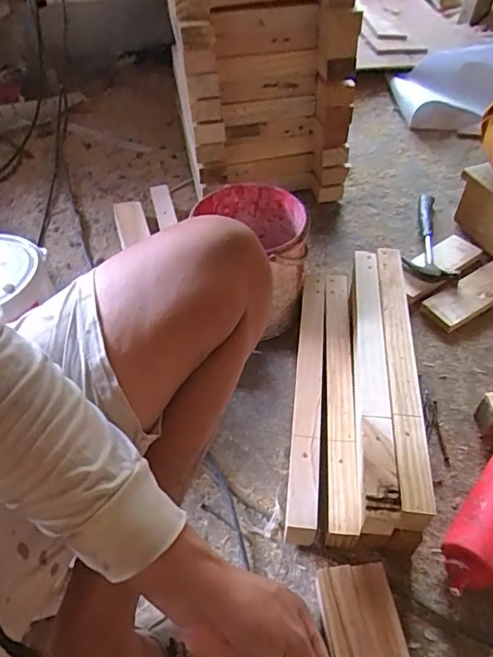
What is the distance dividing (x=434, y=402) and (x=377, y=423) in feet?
0.637

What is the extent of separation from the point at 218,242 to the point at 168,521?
23.9 cm

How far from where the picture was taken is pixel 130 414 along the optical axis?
402 millimetres

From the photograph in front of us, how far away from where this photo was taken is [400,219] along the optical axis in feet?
3.466

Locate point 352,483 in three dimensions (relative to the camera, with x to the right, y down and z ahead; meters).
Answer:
(0.130, 0.191, 0.622)

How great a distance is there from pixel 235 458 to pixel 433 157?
0.873 m

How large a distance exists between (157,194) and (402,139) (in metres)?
0.626

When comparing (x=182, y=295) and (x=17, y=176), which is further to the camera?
(x=17, y=176)

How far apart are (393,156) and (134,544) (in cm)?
110.6

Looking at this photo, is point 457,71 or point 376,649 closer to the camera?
point 376,649

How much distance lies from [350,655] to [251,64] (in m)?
0.907

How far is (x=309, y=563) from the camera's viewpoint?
61.8 cm

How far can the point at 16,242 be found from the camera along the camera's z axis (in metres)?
0.751

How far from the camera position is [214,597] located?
1.146 feet

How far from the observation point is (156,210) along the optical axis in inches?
42.43

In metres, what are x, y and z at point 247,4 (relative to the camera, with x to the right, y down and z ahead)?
(0.002, -0.524, 0.816)

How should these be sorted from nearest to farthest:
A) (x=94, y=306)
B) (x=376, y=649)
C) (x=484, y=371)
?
(x=94, y=306), (x=376, y=649), (x=484, y=371)

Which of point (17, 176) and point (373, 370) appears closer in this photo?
point (373, 370)

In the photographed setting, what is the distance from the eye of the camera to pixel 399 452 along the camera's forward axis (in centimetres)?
59.3

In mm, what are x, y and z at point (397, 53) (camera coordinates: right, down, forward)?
(427, -779, 1430)

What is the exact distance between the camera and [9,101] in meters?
1.396

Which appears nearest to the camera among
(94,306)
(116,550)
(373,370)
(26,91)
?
(116,550)

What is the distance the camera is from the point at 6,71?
148.8 centimetres
